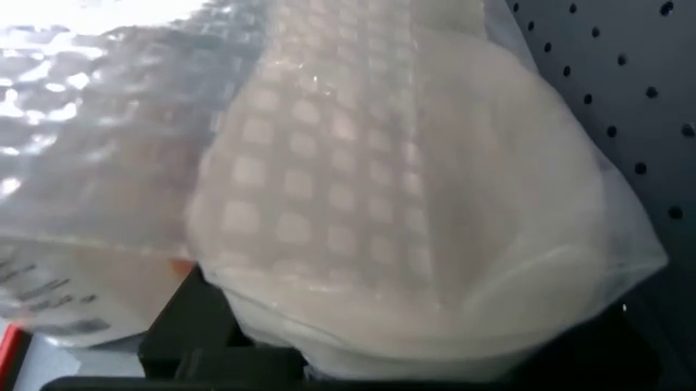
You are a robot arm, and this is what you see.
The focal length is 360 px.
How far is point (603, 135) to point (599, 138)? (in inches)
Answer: approximately 0.1 in
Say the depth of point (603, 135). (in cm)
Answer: approximately 19.8 cm
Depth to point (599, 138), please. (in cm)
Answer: approximately 19.9 cm
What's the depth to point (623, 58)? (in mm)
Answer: approximately 194 mm
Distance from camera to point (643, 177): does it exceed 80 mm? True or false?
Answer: true
